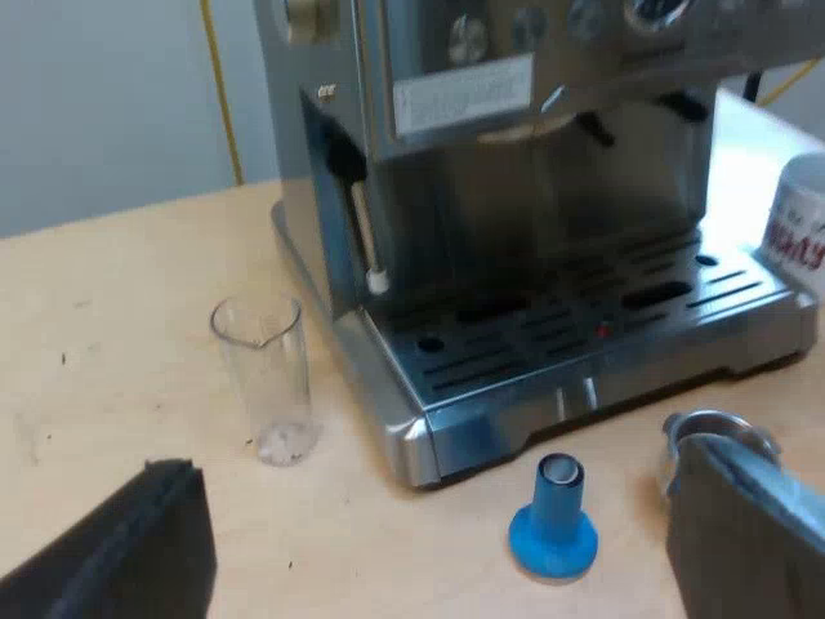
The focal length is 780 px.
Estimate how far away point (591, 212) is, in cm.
58.4
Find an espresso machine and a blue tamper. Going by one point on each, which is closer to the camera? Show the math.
Espresso machine: pixel (516, 195), depth ≈ 54.7 cm
Blue tamper: pixel (554, 515), depth ≈ 42.1 cm
Depths: 42.1 < 54.7
Closer: blue tamper
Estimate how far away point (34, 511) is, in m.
0.492
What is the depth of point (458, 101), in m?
0.359
